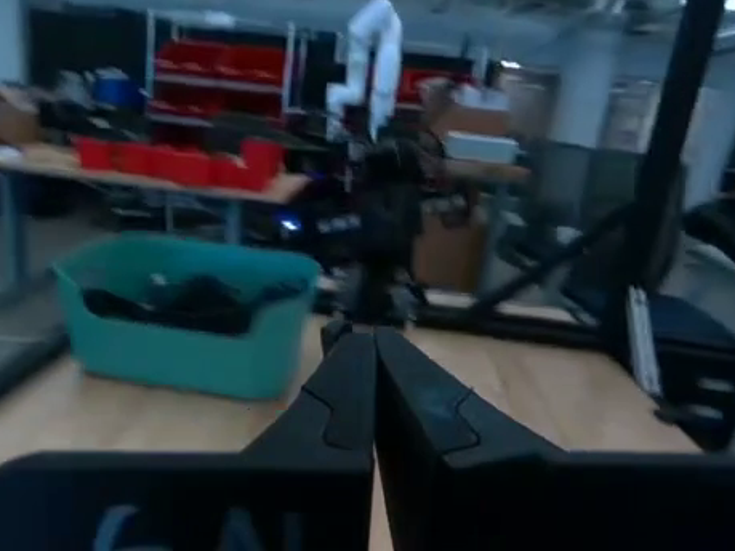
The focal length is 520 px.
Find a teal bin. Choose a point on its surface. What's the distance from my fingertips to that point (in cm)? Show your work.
Where the fingertips would meet: at (378, 359), depth: about 11.0 cm
Teal bin: at (242, 365), depth: about 53.0 cm
Forward = object depth - fingertip depth = 53.0 - 11.0 = 42.0 cm
Right of the fingertips: about -10.0 cm
Down from the fingertips: about 8.0 cm
Straight-line distance = sqrt(forward^2 + right^2 + down^2) = sqrt(42.0^2 + (-10.0)^2 + 8.0^2) = 43.9 cm
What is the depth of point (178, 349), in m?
0.528
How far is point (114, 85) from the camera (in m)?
3.659
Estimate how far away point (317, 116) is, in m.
3.595
